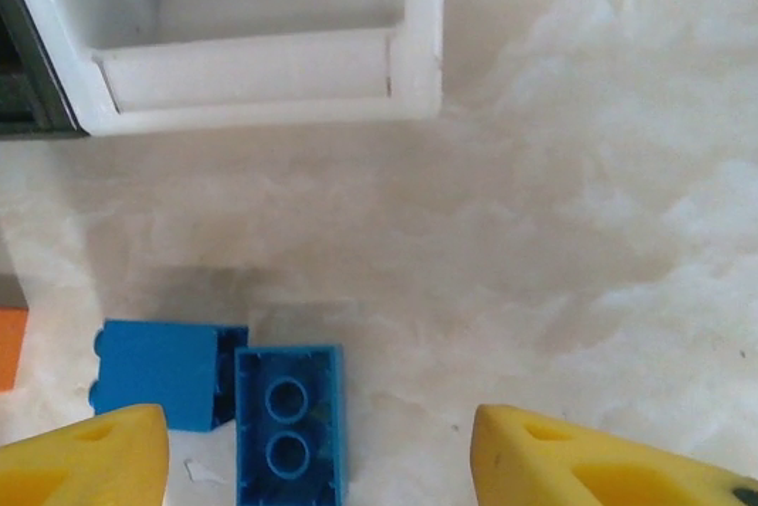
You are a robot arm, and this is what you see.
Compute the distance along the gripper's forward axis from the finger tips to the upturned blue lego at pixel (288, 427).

I'd say 58 mm.

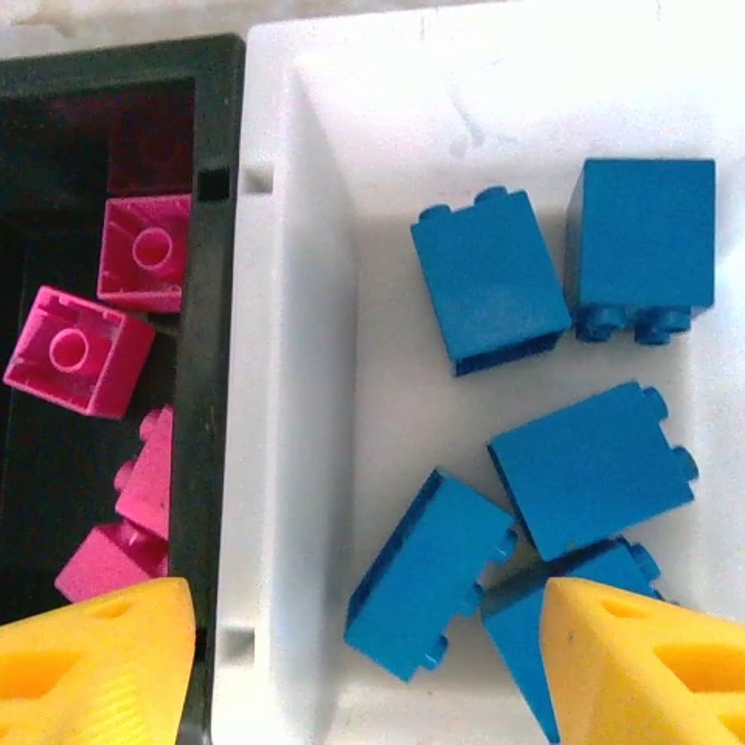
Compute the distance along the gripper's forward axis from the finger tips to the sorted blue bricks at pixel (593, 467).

I'd say 53 mm.

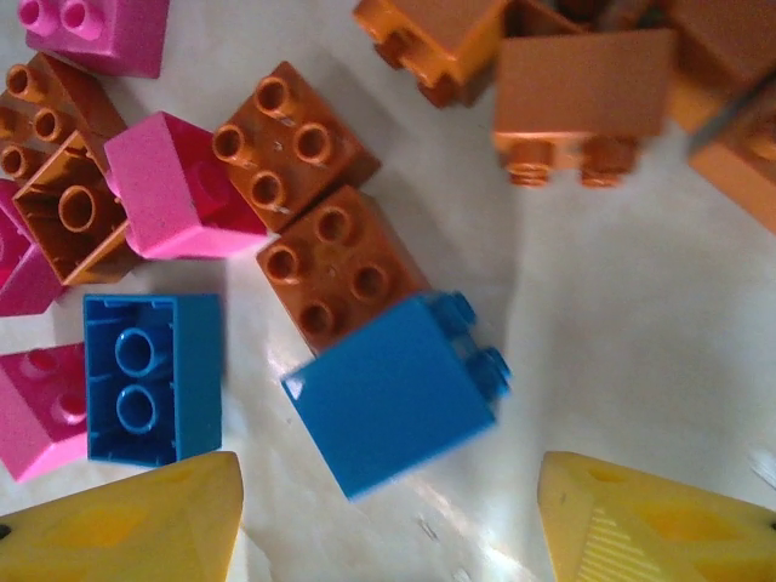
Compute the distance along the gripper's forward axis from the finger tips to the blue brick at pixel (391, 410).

I'd say 12 mm.

